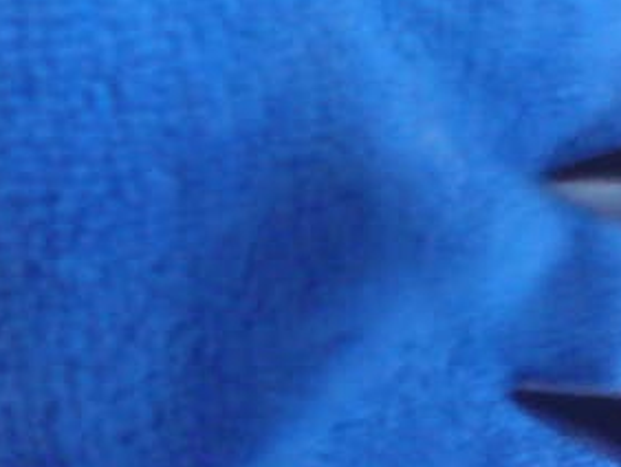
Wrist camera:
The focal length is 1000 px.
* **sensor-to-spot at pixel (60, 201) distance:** 93 mm
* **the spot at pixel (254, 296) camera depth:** 110 mm
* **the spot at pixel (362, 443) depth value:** 124 mm
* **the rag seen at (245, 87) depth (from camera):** 105 mm
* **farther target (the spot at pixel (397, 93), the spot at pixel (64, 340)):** the spot at pixel (397, 93)
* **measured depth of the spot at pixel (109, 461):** 101 mm
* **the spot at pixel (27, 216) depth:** 91 mm
